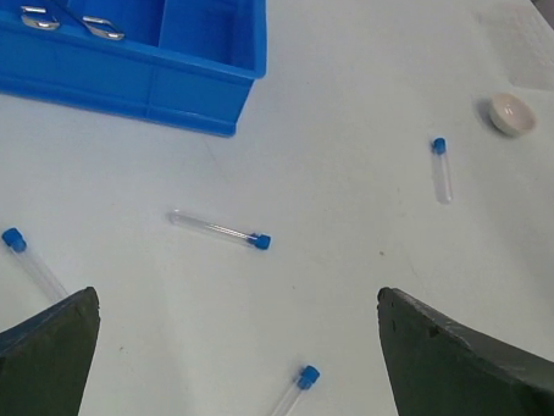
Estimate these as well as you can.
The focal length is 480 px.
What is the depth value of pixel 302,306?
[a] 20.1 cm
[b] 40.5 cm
b
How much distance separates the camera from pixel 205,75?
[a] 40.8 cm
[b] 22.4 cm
a
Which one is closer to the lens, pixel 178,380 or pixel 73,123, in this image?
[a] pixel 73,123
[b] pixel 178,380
b
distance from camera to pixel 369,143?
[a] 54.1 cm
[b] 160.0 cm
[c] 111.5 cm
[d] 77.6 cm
a
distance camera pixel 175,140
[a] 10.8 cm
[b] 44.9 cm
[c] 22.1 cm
b
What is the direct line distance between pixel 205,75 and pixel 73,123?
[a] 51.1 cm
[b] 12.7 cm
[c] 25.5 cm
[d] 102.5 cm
b
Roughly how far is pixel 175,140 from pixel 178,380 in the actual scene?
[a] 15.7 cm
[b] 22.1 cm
b
